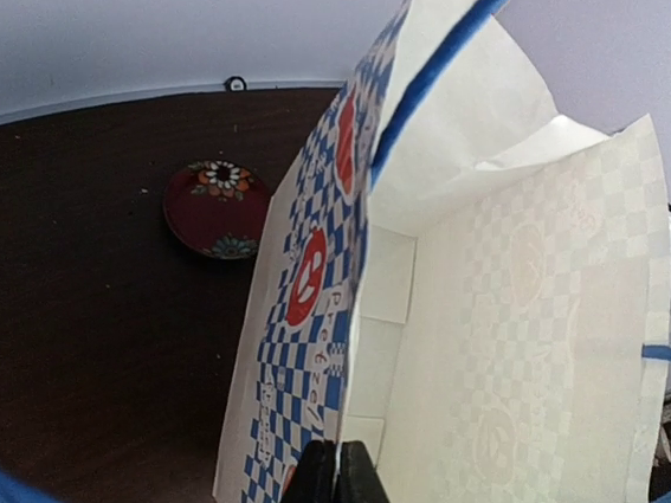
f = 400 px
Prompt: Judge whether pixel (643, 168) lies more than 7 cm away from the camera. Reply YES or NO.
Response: YES

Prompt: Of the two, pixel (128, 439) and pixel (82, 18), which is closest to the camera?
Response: pixel (128, 439)

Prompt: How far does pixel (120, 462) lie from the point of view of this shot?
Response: approx. 32.6 cm

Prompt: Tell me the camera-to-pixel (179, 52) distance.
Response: approx. 55.0 cm

